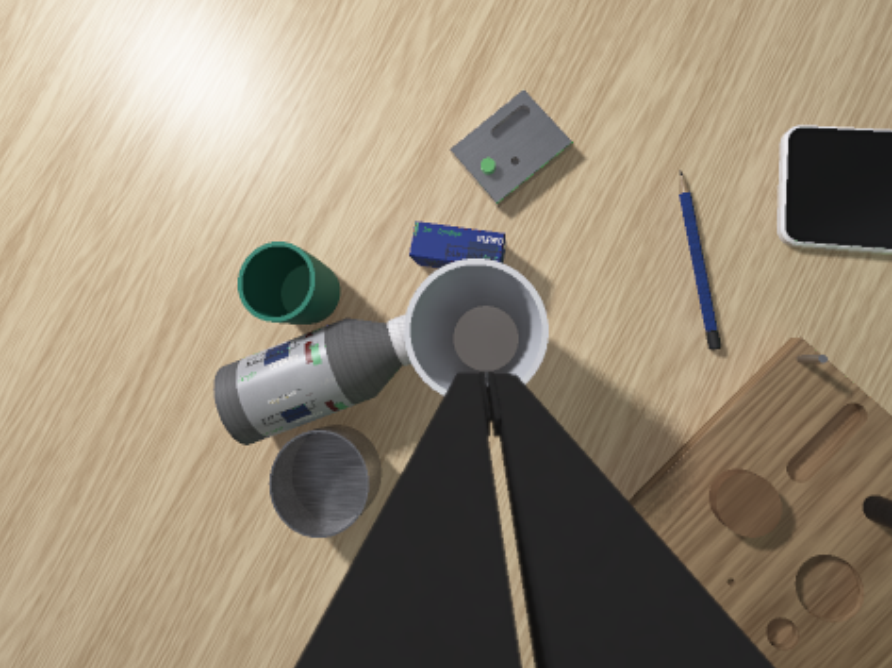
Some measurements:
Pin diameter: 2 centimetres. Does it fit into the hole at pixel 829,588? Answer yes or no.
yes
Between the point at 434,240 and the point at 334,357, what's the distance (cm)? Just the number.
9
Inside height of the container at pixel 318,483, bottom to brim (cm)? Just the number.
3
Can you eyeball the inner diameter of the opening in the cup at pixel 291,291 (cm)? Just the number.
4
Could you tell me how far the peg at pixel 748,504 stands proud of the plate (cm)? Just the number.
1
